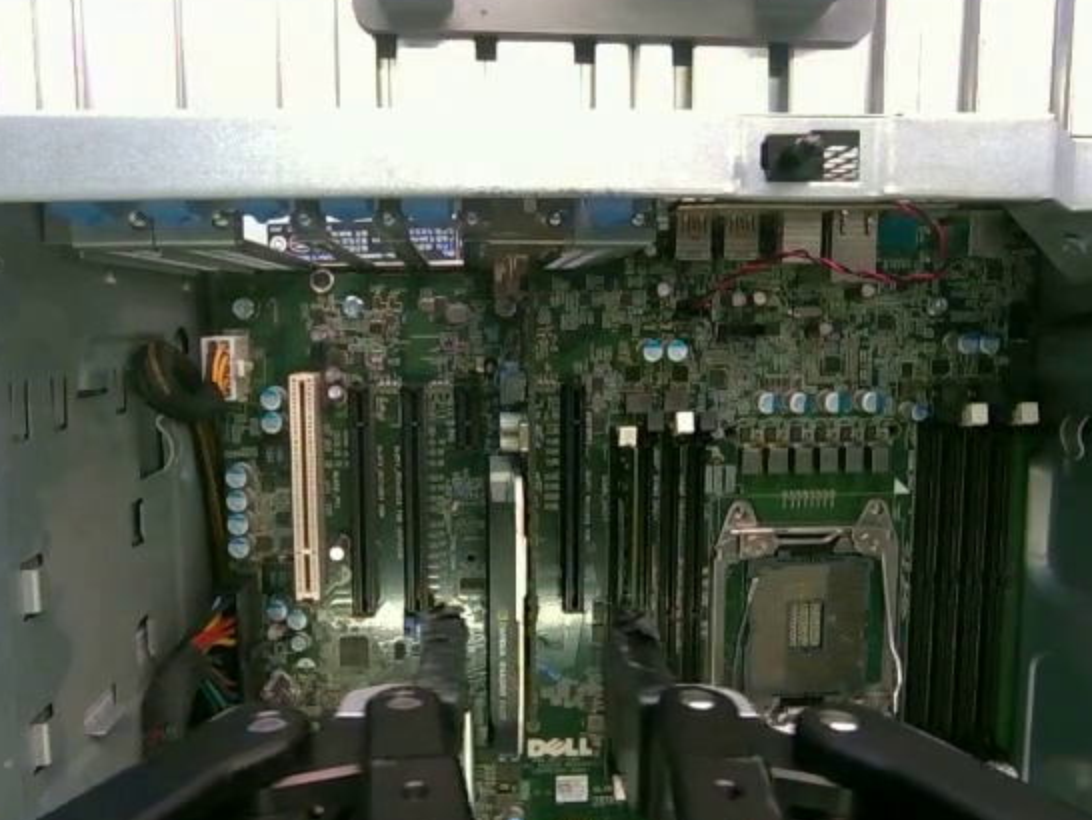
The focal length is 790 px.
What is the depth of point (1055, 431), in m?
0.303
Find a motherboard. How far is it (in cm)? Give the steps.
Pixel: (671, 431)
Opposite edges: (245, 576), (948, 496)
Apparent size = sqrt((948 - 245)^2 + (576 - 496)^2) = 708 px
Actual size ≈ 28.2 cm
Depth = focal length * actual size / apparent size = 790 * 28.2 / 708 = 31.5 cm
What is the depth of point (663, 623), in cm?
31.4
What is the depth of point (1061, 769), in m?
0.303
